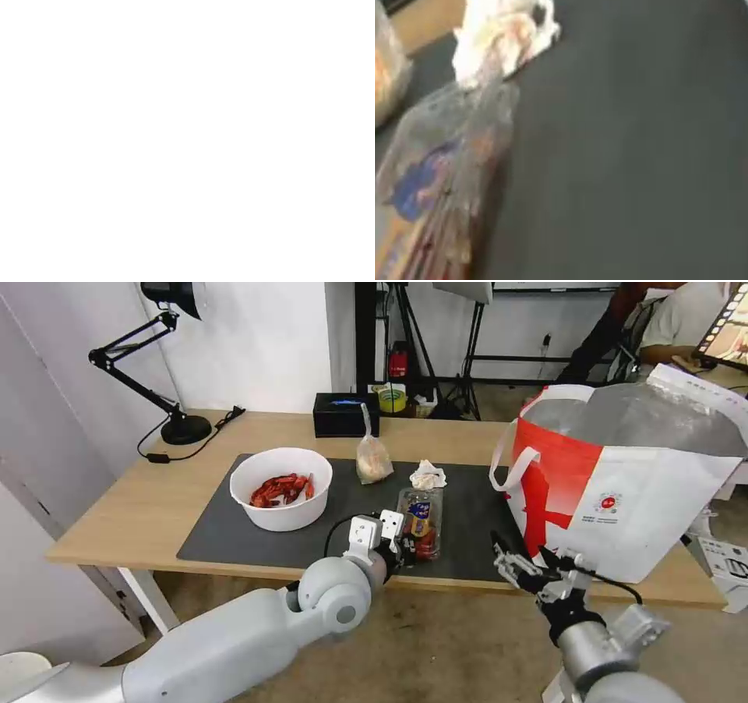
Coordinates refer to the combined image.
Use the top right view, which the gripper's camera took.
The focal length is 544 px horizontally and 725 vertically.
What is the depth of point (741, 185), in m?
0.28
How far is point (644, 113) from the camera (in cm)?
35.0
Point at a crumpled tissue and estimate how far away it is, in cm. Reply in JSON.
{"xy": [500, 23], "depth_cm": 45.9}
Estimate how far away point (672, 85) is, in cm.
35.3
